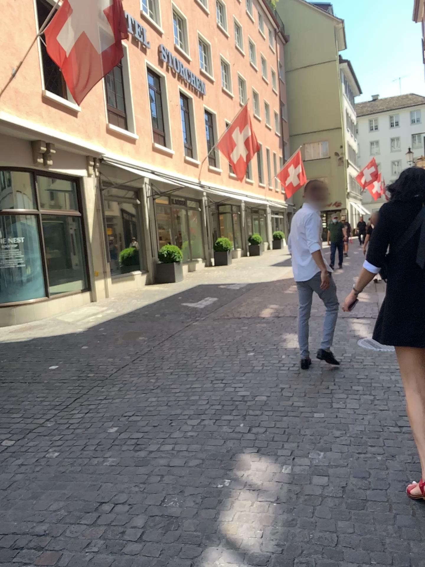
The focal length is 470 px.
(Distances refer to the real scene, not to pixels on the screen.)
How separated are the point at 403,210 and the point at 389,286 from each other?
0.39 m

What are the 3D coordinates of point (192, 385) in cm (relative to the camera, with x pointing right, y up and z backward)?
(-19, -94, -429)

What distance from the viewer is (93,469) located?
9.39ft

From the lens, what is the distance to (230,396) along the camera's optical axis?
3918 mm

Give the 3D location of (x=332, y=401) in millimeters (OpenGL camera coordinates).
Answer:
(914, -917, -3654)

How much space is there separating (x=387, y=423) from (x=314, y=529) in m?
1.29

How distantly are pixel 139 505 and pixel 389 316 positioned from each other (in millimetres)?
1588

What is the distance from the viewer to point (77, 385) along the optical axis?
4672 mm

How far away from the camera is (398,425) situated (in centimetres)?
316

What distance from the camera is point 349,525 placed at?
2152mm

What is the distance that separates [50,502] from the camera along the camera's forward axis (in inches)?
100.0

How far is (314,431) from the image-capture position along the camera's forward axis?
312cm

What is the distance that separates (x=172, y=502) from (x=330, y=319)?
2.48 metres

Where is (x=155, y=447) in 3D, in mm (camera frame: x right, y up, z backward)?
(-378, -1070, -3066)

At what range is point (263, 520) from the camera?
220 centimetres

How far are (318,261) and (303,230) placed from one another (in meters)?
0.33

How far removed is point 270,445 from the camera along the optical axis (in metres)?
2.97
